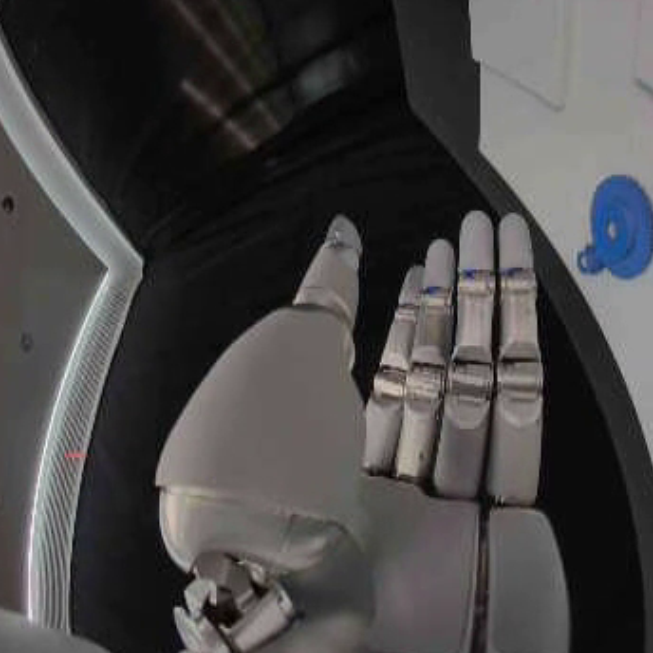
Q1. What's the camera depth reading for the surface at (124, 420)? (Unit: centimetres) Return JSON.
A1. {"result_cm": 109.7}

Q2. Is the gap between the camera and the surface at (179, 111) smaller than 200 cm? Return JSON.
A2. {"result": true}

Q3. Less than 70 cm from the camera: is that where the surface at (194, 179) is? Return JSON.
A3. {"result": false}

Q4. Tell me: the surface at (466, 147) or the surface at (186, 156), which is nearer the camera? Return JSON.
A4. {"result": "surface at (466, 147)"}

Q5. What's the camera's distance to the surface at (158, 264)? (Unit: centimetres) Return JSON.
A5. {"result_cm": 153.7}

Q6. The surface at (479, 55) is how far from the camera? (Unit: centimetres) Return JSON.
A6. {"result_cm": 20.5}

